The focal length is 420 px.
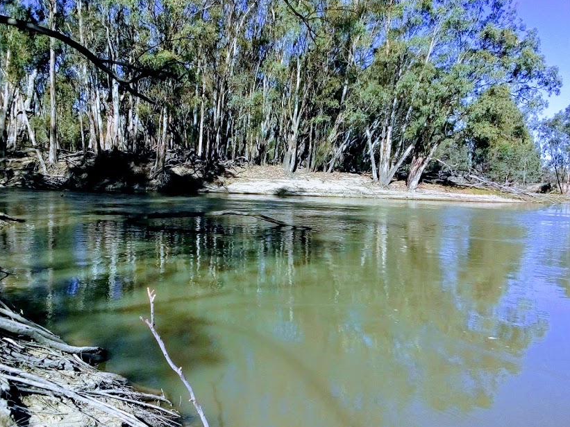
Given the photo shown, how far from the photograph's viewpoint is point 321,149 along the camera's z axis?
29.5 m

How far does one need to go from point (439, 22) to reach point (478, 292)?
22.3 meters

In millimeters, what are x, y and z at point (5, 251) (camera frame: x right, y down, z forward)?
(-4318, 598, 6601)

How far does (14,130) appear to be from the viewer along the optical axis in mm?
29101

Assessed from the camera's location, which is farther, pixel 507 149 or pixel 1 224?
pixel 507 149

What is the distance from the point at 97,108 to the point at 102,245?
19772mm

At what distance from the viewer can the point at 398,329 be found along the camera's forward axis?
4.08 metres

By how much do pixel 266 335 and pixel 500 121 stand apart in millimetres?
22734

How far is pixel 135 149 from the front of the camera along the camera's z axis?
27065mm

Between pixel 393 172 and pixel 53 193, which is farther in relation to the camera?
pixel 393 172

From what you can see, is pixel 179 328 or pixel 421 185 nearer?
pixel 179 328

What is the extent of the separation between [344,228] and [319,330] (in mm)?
7434

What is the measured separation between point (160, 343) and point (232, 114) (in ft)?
108

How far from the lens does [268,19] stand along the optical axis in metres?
26.5

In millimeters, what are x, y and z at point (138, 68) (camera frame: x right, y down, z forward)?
(-1464, -1454, 4243)

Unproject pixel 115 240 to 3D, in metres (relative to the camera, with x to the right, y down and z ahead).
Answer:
(-3.22, 0.52, 8.06)

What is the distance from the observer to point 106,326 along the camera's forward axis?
3.89 metres

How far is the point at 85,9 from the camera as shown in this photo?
21.9 metres

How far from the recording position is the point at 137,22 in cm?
1996

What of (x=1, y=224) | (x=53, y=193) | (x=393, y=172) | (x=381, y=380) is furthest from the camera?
(x=393, y=172)

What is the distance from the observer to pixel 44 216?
1096 cm

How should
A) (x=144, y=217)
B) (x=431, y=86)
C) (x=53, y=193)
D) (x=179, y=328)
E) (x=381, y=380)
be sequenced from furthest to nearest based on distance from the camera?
(x=431, y=86), (x=53, y=193), (x=144, y=217), (x=179, y=328), (x=381, y=380)

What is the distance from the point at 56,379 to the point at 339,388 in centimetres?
180
